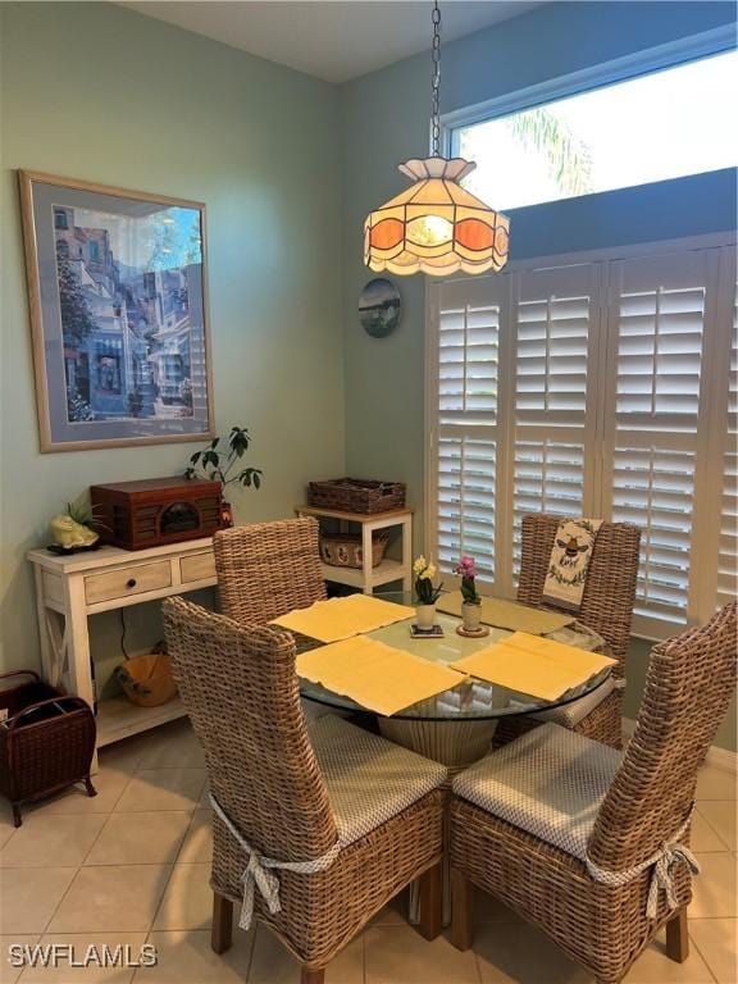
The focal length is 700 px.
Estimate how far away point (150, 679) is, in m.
3.039
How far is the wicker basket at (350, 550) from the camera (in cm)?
354.3
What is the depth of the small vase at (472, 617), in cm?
219.1
